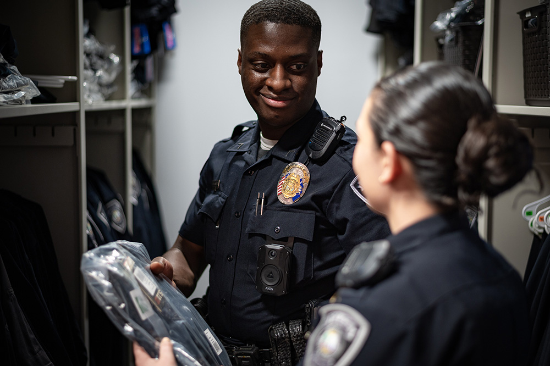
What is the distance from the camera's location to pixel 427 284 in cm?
65

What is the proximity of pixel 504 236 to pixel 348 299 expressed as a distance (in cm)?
111

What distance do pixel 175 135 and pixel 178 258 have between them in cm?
137

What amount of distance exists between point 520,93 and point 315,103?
24.9 inches

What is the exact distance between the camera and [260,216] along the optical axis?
1.31 meters

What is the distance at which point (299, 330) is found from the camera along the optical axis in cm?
124

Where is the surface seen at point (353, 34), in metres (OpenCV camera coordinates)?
(0.38, -0.72, 2.46)

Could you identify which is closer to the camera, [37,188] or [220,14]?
[37,188]

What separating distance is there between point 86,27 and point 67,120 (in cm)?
57

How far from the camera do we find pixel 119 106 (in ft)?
7.38

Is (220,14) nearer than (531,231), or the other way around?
(531,231)

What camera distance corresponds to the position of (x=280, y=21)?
1.25 m

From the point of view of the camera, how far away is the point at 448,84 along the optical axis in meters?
0.69

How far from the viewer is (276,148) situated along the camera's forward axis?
1354mm

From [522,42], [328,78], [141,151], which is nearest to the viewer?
[522,42]

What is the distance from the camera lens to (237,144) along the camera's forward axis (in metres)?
1.49

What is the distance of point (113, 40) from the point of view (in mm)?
2385

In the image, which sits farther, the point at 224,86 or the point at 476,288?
the point at 224,86

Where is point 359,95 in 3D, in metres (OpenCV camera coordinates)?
(0.35, -0.37, 2.12)

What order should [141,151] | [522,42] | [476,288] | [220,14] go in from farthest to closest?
[141,151] → [220,14] → [522,42] → [476,288]

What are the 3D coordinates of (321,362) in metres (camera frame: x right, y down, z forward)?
(0.06, 0.24, 0.69)

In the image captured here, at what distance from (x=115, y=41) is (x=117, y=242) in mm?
1647

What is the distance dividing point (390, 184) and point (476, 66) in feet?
4.09
